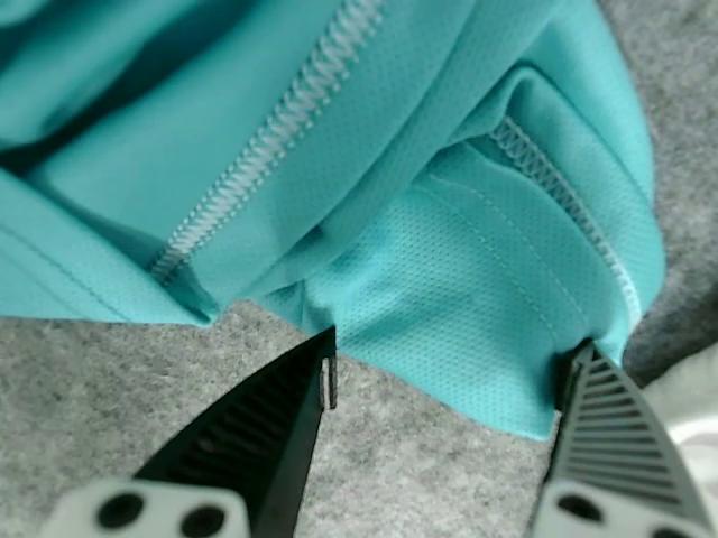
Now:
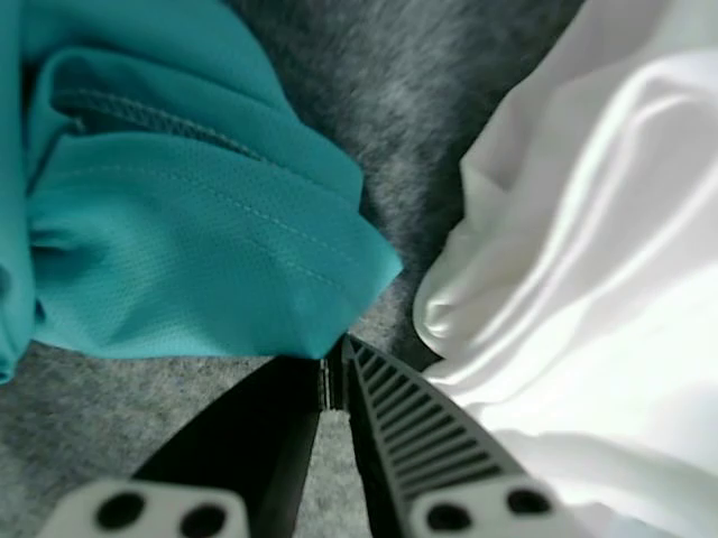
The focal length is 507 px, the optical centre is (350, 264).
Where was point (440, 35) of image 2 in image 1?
out of view
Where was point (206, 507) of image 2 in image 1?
on the gripper
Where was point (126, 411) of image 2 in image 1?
hidden
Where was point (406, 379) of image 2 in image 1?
on the gripper
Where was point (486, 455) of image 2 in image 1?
on the gripper
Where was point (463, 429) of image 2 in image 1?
on the gripper
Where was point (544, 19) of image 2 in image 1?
out of view
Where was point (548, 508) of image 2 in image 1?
on the gripper
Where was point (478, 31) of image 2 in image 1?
out of view
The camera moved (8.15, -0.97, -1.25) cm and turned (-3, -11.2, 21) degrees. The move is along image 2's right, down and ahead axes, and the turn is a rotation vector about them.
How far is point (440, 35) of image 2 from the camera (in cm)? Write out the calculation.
Match in image 1: out of view, so can't triangulate
Estimated depth: about 11.2 cm
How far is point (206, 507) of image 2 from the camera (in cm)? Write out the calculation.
Match in image 1: it moves with the camera, so can't triangulate
Estimated depth: about 7.1 cm
